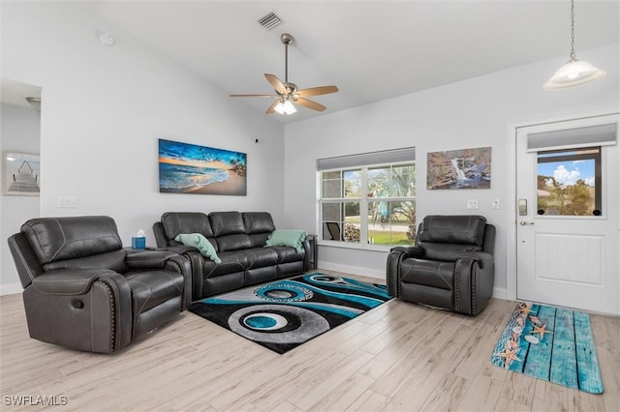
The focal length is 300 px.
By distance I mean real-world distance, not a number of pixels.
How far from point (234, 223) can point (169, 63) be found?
2521 millimetres

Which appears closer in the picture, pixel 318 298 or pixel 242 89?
pixel 318 298

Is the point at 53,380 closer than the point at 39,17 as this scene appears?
Yes

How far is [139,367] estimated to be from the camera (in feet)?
6.80

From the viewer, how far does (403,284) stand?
3385 millimetres

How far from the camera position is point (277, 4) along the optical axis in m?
3.17

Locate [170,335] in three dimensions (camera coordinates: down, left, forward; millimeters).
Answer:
(1112, 1204, 2588)

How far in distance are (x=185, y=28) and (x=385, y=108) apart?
2.96 m

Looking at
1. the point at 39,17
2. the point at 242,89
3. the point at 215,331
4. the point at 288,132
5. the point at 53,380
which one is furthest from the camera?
the point at 288,132

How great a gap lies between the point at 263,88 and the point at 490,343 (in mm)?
4414

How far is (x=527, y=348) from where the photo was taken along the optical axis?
235 centimetres

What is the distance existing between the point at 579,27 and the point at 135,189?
5307 millimetres

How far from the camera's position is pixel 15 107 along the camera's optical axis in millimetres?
3898

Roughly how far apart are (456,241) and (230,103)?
411cm

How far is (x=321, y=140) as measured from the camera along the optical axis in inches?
216

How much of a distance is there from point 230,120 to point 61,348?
386 centimetres

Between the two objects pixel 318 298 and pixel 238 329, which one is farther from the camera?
pixel 318 298

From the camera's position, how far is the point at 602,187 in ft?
10.2

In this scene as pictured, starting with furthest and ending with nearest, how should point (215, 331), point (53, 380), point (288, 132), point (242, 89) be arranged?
1. point (288, 132)
2. point (242, 89)
3. point (215, 331)
4. point (53, 380)

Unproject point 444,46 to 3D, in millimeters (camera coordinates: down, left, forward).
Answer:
(-1793, -1510, 3387)

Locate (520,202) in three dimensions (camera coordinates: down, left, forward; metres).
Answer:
(-0.04, -2.50, 3.58)

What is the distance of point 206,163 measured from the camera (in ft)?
15.7

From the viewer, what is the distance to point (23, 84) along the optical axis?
329 centimetres
